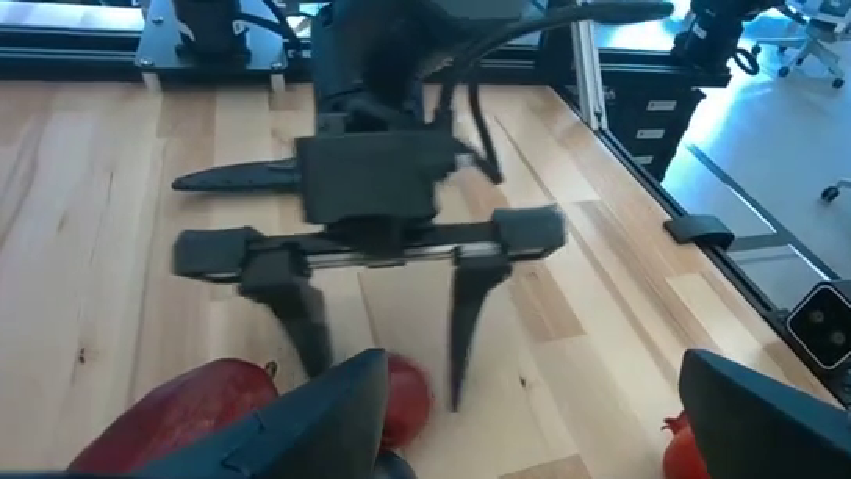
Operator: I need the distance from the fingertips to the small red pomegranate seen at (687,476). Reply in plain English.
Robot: roughly 17.3 cm
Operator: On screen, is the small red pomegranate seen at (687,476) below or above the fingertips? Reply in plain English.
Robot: In the image, the small red pomegranate seen at (687,476) is below the fingertips.
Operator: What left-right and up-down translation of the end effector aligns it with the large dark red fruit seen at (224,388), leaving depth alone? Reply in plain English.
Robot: 12.0 cm left and 5.3 cm down, then it's aligned.
